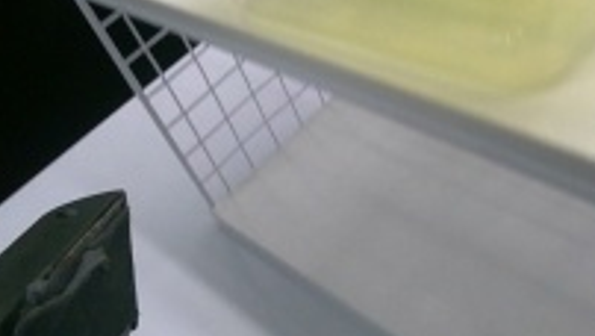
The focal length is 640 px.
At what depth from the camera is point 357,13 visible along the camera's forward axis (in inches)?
7.30

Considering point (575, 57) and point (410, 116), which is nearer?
point (575, 57)

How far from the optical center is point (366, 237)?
15.14 inches

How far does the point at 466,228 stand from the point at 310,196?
108 mm

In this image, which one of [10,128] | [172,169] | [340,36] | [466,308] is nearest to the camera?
[340,36]

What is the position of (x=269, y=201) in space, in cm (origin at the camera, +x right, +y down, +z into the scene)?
(-1.8, 2.3, 43.3)

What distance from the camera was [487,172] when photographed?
0.387 metres

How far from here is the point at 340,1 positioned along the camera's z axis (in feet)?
0.615

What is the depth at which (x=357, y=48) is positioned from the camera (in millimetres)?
193

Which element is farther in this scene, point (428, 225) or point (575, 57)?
point (428, 225)

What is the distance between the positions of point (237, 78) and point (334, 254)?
240 millimetres

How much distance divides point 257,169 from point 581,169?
0.331 metres

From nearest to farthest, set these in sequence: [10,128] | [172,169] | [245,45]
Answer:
[245,45], [172,169], [10,128]

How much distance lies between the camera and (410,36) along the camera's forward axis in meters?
0.176

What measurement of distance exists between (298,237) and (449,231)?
9.4 centimetres

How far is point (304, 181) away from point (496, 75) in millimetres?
278

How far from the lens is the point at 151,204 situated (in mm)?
493

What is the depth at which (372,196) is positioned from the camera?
40.5 cm

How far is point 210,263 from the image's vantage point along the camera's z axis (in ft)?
1.418

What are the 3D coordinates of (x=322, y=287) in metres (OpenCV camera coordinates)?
(0.015, 0.069, 0.370)

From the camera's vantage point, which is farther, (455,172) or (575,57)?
(455,172)

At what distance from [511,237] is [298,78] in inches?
7.54

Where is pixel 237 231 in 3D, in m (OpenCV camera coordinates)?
(-0.039, 0.042, 0.425)
